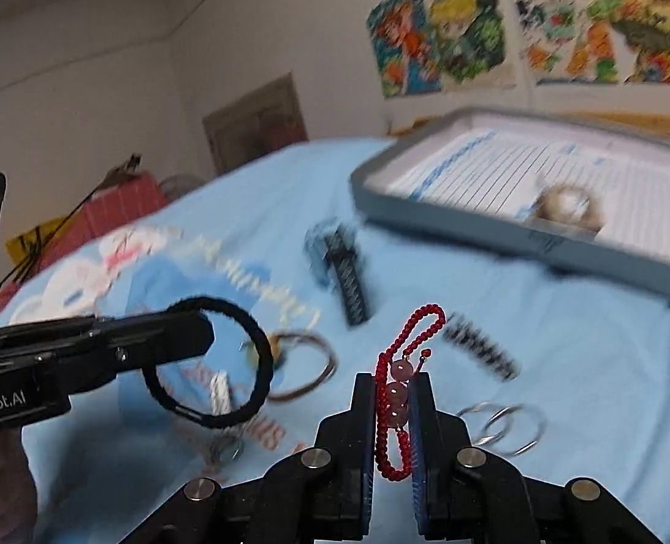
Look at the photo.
range to pixel [287, 356] ... 25.1 cm
extra depth of pixel [260, 19] over pixel [327, 347] ... 125.3 cm
pixel [272, 459] distance from viewpoint ... 17.7 cm
farther item, pixel [233, 146] vs pixel [509, 415] ... Pixel [233, 146]
sensor-to-pixel [121, 45] distance ... 188.2 cm
distance from pixel [121, 45] to pixel [509, 415] ... 280.3 cm
